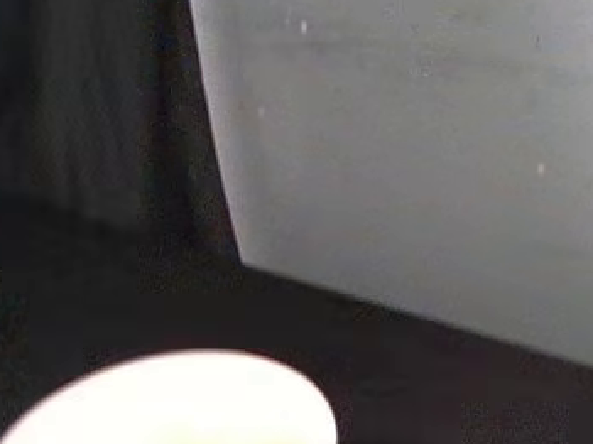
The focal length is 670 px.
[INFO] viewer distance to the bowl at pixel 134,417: 31.3 cm.
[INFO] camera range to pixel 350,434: 37.7 cm.
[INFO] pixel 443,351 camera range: 44.3 cm.
